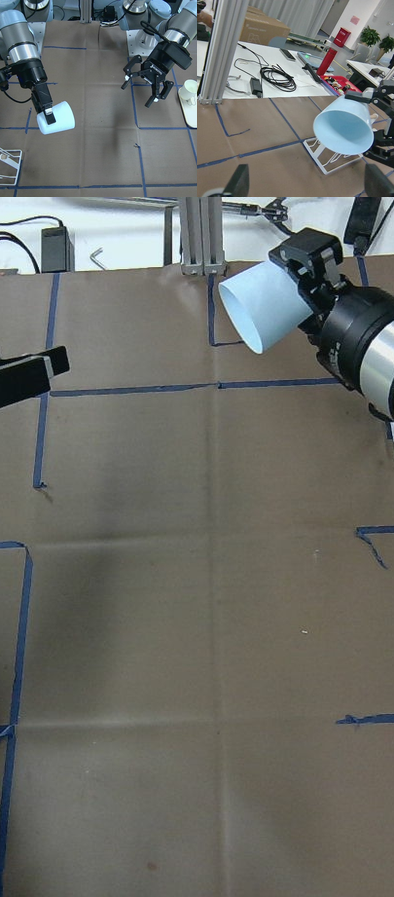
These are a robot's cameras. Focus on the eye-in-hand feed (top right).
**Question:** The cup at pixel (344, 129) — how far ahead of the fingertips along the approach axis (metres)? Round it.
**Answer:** About 0.21 m

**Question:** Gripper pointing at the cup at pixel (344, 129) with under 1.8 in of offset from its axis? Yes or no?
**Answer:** No

